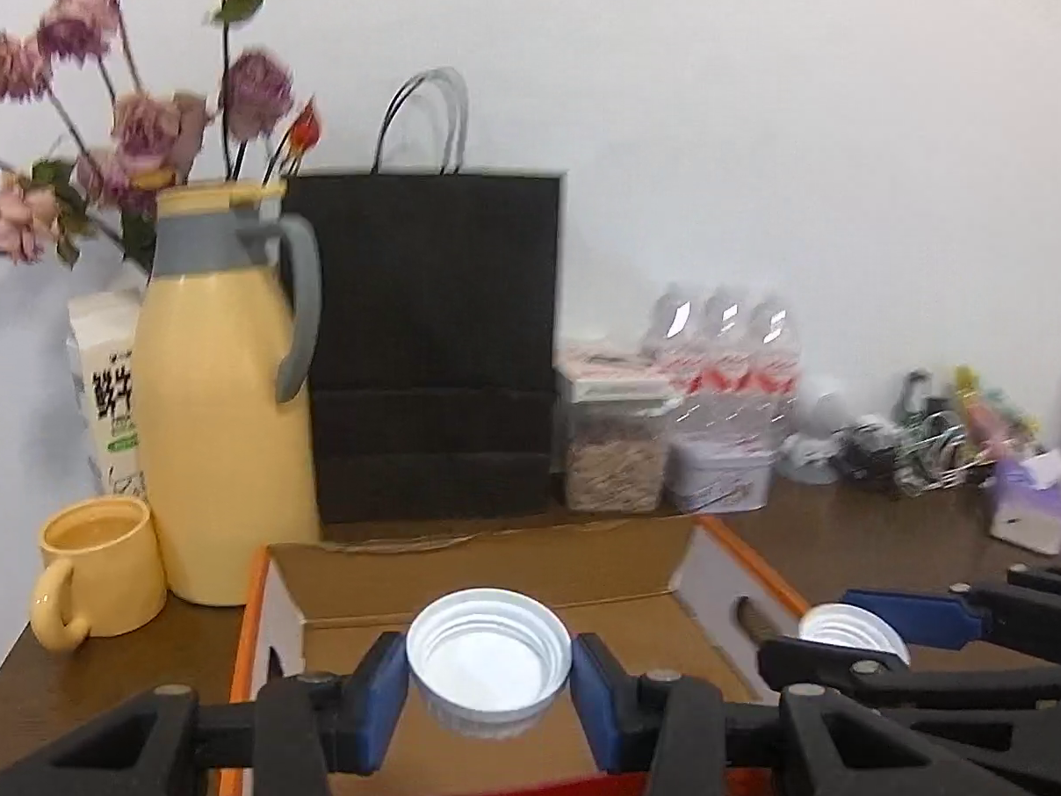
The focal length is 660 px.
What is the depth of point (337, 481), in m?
0.616
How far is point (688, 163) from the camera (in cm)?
65.1
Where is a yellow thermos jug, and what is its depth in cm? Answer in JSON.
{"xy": [229, 420], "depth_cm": 43.3}
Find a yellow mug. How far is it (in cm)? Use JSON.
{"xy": [97, 574], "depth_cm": 41.1}
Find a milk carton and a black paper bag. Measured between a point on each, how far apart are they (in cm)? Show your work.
Milk carton: at (111, 394), depth ≈ 48.6 cm
Black paper bag: at (436, 350), depth ≈ 58.8 cm
Offset in the image plane ≈ 27.6 cm
Depth offset = 58.8 - 48.6 = 10.2 cm
Straight-line distance = √(offset in the image plane² + depth offset²) = √(27.6² + 10.2²) = 29.4 cm
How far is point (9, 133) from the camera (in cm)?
51.0
